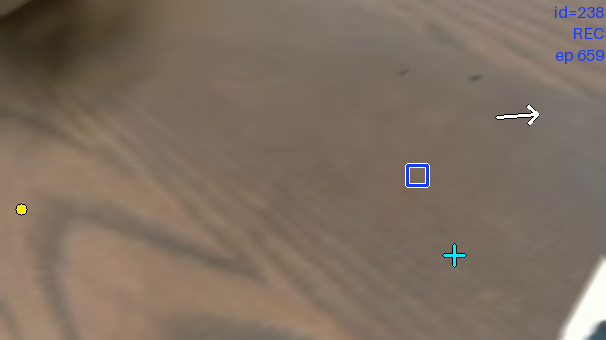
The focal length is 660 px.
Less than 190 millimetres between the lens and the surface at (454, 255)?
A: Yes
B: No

B

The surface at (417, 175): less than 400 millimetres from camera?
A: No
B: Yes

B

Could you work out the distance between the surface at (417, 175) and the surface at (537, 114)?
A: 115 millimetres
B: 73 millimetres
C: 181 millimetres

B

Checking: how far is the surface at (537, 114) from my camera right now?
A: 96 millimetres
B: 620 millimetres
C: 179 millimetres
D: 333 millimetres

D

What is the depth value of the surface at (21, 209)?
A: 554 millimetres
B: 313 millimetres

B

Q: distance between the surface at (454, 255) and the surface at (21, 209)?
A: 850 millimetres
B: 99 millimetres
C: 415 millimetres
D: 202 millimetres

D

